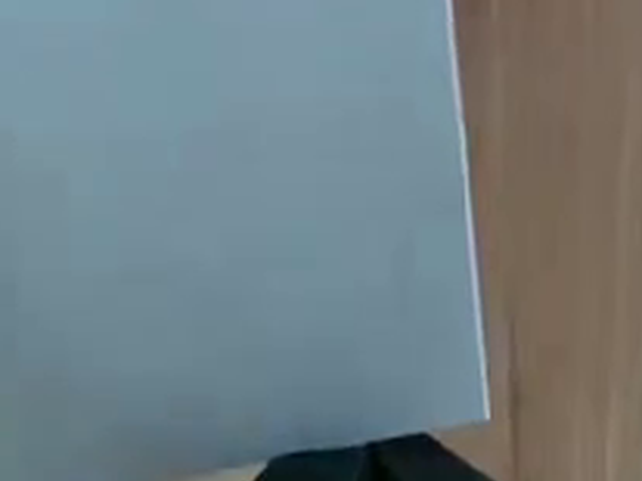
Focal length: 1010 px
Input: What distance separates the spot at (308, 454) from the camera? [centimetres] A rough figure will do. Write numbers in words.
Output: Nine centimetres
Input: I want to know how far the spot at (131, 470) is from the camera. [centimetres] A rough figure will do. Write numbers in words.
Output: Nine centimetres
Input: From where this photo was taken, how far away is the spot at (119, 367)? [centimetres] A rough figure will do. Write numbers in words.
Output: Nine centimetres
